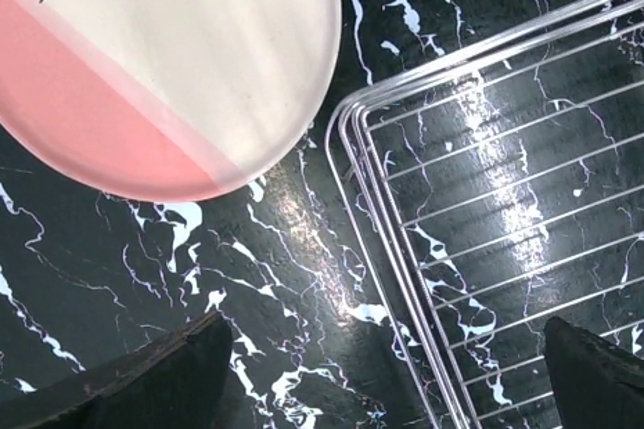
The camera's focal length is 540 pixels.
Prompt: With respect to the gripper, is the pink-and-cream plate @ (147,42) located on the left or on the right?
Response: Left.

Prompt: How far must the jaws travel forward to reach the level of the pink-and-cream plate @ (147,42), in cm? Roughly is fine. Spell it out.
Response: Twenty centimetres.

